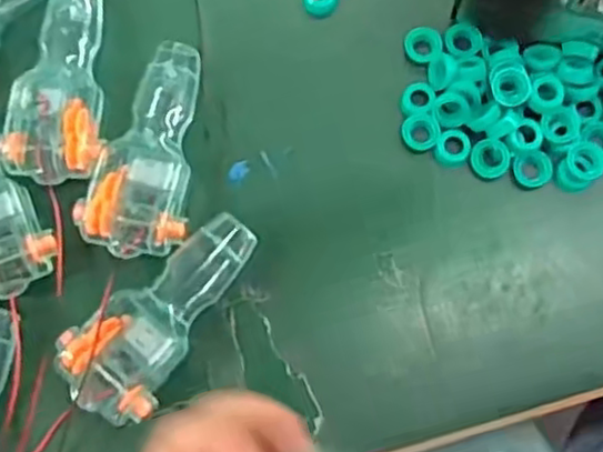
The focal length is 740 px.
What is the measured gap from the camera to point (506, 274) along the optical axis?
1.362 feet

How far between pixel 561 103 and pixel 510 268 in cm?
10.0

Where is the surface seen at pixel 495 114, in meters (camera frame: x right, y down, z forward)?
(0.113, -0.065, 0.426)

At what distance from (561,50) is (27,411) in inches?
14.46

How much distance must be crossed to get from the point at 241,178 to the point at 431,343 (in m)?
0.146

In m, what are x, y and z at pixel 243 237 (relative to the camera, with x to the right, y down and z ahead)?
(-0.032, 0.006, 0.415)

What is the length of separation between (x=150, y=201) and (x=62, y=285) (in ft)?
0.228

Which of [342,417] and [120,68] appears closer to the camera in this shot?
[342,417]

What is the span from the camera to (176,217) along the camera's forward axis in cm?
41.7

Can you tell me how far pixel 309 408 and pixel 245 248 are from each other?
0.311 feet

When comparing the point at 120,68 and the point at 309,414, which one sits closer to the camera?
the point at 309,414

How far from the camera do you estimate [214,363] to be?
0.414 metres

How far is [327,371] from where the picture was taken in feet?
1.348

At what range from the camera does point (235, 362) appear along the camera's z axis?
41.3cm

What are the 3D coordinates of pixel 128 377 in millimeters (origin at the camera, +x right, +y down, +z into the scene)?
(-92, 81, 400)

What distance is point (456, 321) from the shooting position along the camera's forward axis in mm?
413

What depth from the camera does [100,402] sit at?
1.305ft

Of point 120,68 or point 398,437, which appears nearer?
point 398,437

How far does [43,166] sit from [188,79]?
0.317 ft

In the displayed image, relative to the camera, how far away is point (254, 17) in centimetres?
46.8

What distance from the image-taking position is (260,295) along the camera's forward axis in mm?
423
